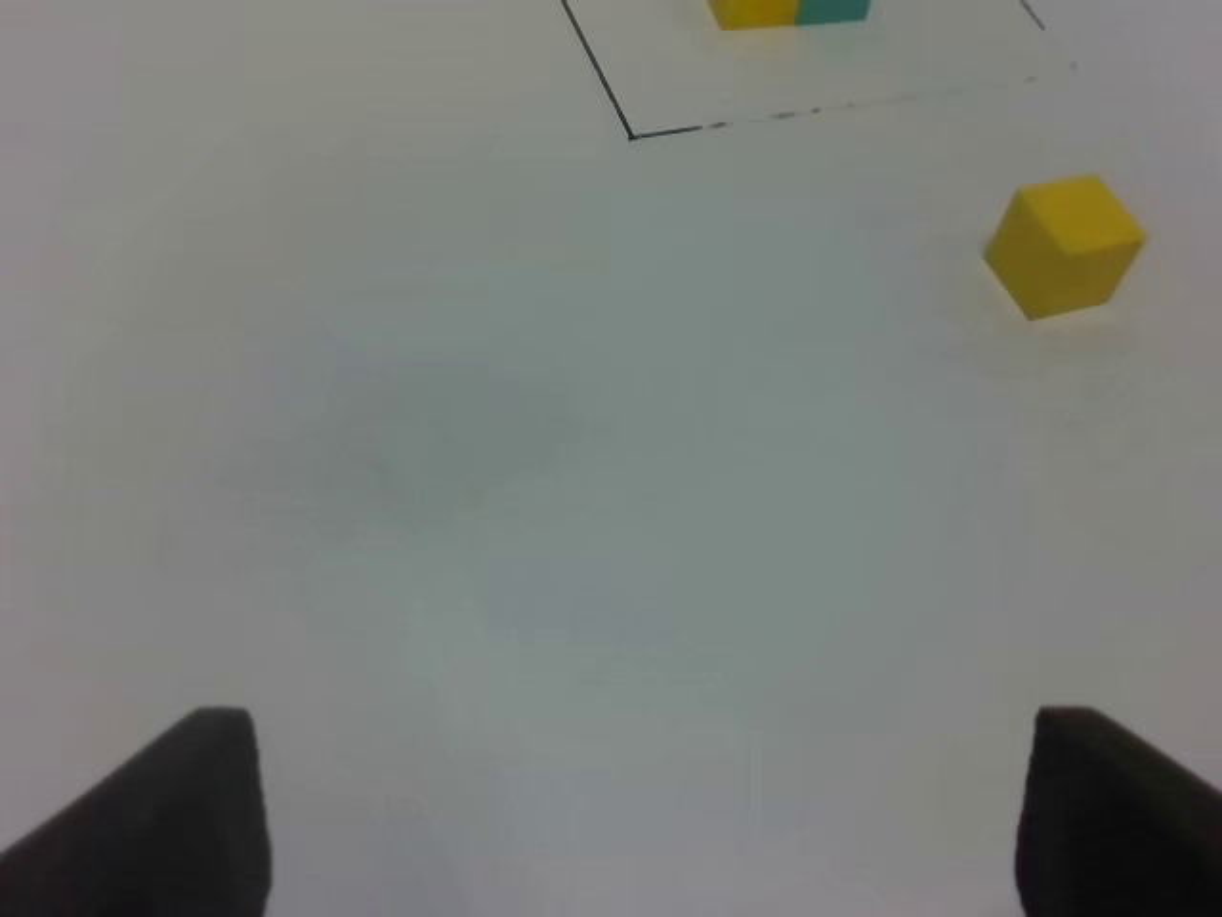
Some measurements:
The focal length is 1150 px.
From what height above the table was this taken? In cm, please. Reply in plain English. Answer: The lens's height over the table is 33.4 centimetres.
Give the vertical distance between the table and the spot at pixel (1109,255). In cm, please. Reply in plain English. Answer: Measured up from the table, the spot at pixel (1109,255) is at 3.4 centimetres.
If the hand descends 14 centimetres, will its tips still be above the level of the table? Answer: Yes.
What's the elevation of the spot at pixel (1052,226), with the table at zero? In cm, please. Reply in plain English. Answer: The spot at pixel (1052,226) is 3.7 centimetres above the table.
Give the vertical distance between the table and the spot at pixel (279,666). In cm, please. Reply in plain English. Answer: The spot at pixel (279,666) is 0.0 centimetres above the table.
